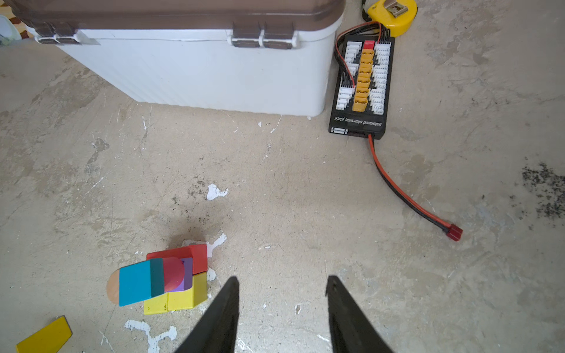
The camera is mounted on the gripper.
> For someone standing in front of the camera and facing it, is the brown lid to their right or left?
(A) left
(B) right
(B) right
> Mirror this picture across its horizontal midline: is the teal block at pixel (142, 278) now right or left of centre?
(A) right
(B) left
(B) left
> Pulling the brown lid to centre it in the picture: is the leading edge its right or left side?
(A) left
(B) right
(B) right
